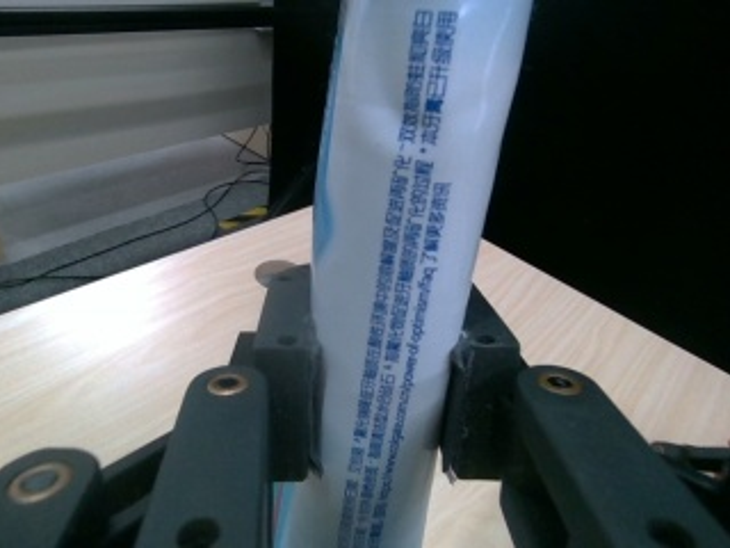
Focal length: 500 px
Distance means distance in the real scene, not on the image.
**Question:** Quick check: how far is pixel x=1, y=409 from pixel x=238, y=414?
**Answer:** 34.0 centimeters

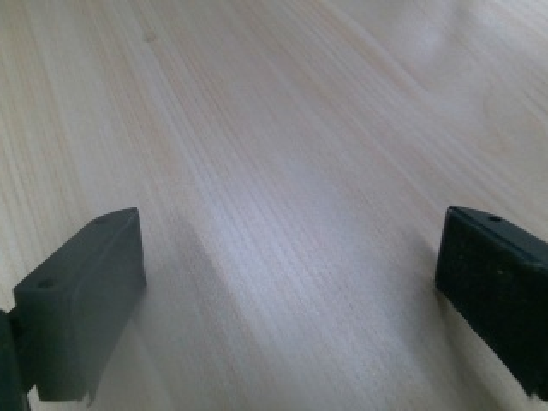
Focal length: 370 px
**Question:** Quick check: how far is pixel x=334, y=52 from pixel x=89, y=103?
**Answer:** 9.5 centimeters

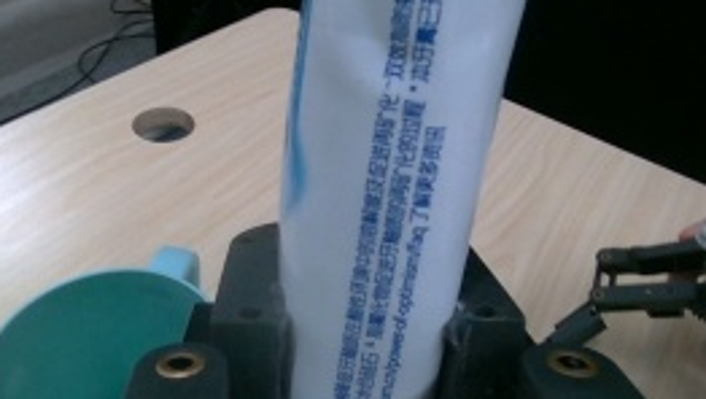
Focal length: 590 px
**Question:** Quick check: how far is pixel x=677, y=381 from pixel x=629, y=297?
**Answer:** 7.3 centimeters

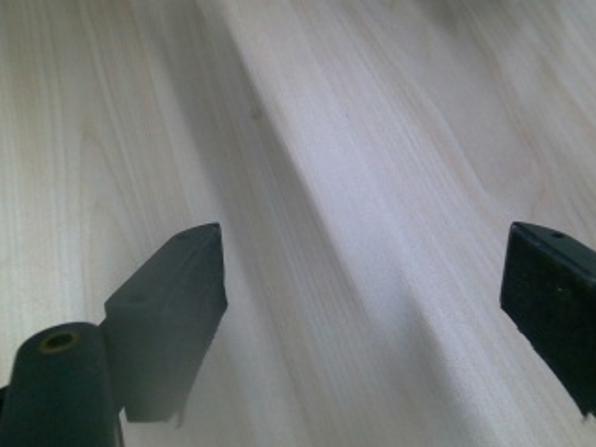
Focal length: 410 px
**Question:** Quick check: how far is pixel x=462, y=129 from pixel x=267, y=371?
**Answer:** 13.4 centimeters

